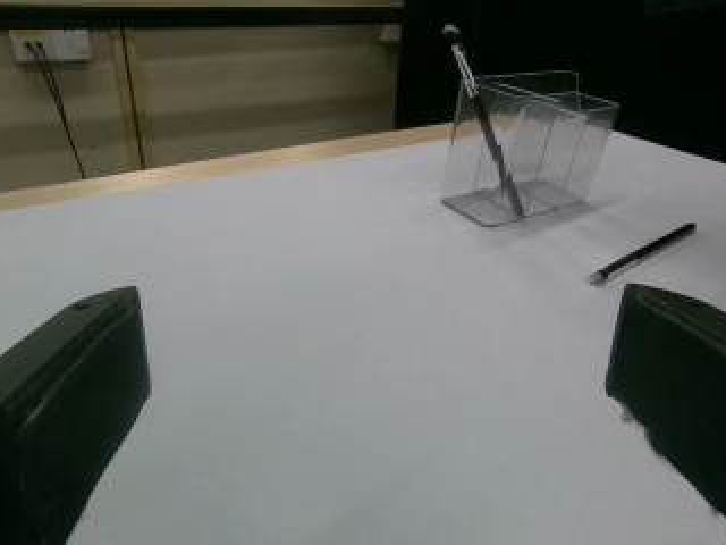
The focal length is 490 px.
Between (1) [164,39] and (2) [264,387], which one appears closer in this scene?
(2) [264,387]

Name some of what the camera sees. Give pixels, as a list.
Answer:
- clear organizer (529, 146)

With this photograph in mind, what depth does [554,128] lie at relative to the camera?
1.221 ft

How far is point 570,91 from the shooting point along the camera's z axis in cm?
43.2

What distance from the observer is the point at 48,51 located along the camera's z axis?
116.2cm

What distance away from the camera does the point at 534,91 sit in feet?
1.372

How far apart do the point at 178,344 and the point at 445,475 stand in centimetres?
14.4

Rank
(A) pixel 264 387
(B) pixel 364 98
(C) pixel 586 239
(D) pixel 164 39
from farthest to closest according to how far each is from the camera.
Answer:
(B) pixel 364 98 → (D) pixel 164 39 → (C) pixel 586 239 → (A) pixel 264 387

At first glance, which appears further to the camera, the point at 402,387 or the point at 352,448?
the point at 402,387

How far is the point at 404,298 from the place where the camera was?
0.991 feet

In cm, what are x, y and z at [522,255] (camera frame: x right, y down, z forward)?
(11.3, -1.2, 36.1)

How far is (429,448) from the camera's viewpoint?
0.692 ft

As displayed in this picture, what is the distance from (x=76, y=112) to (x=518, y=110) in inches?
52.08

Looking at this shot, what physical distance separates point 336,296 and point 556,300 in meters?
0.137

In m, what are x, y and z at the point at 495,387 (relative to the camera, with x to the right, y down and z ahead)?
(0.064, 0.056, 0.245)

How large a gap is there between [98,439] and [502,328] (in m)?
0.246

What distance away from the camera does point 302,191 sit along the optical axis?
0.418 meters

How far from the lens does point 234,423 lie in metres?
0.210
